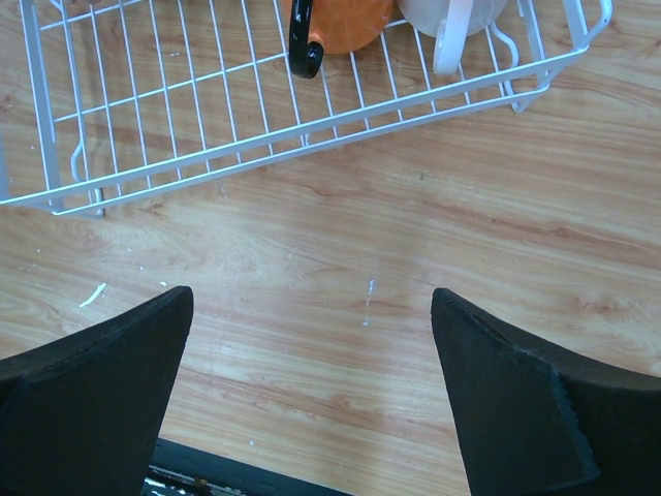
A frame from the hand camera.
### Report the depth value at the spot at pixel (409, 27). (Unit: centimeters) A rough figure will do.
36 centimeters

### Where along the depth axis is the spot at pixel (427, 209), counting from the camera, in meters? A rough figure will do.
0.35 meters

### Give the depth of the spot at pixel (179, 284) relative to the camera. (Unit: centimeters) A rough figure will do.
37 centimeters

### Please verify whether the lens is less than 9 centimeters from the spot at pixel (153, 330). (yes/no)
no

